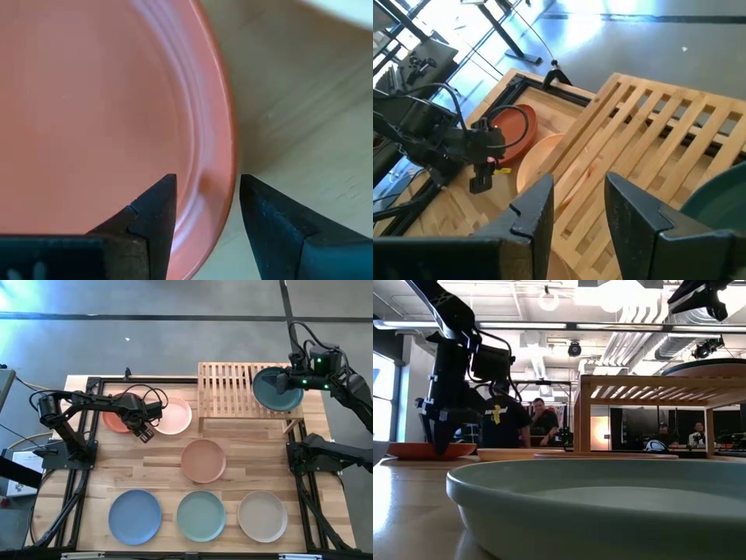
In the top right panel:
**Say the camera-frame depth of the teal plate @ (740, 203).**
I'd say 19.6 cm.

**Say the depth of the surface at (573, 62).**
I'd say 230.4 cm.

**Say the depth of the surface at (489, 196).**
I'd say 64.8 cm.

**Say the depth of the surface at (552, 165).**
I'd say 36.6 cm.

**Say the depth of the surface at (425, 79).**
I'd say 97.7 cm.

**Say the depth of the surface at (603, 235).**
I'd say 27.1 cm.

